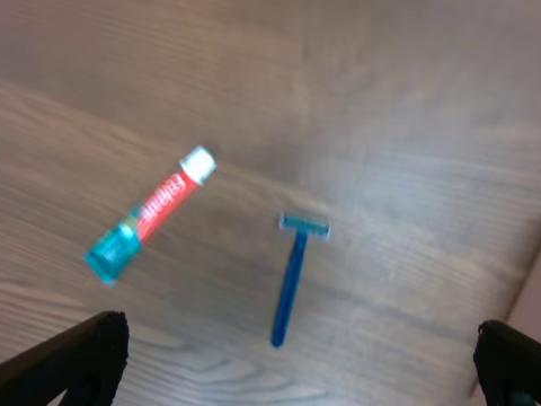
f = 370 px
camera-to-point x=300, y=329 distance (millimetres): 321
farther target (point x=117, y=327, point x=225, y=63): point x=225, y=63
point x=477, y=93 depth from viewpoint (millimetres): 308
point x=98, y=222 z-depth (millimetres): 337
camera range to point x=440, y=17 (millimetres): 311
